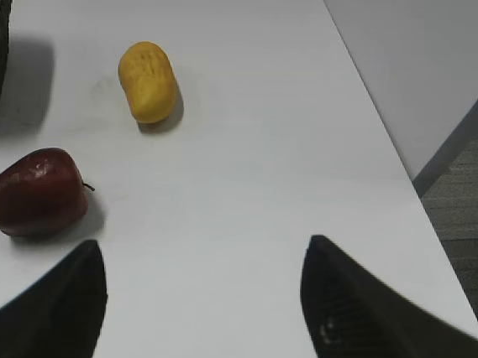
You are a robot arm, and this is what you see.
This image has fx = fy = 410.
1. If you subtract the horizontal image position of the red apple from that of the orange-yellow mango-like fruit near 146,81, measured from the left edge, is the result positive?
Yes.
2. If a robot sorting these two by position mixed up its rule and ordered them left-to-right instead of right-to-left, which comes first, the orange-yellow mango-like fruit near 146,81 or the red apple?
The red apple.
